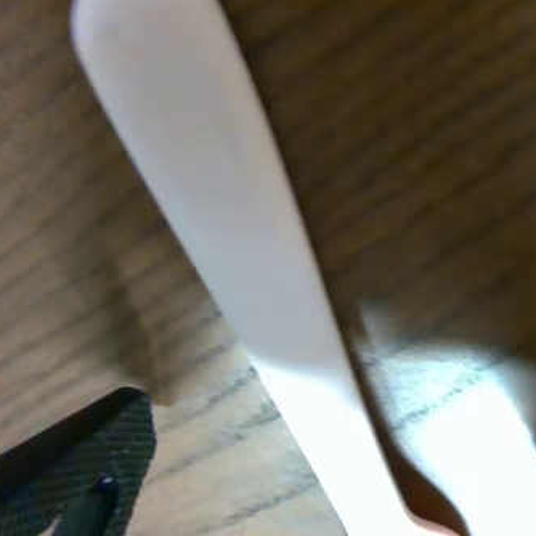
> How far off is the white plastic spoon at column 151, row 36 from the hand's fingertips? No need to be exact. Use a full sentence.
From the end effector fingertips to the white plastic spoon at column 151, row 36 it is 3 in.
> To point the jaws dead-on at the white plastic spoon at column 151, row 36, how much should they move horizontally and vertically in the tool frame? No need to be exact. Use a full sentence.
The in-plane displacement from the gripper axis to the white plastic spoon at column 151, row 36 amounts to 1 in left and 3 in up.
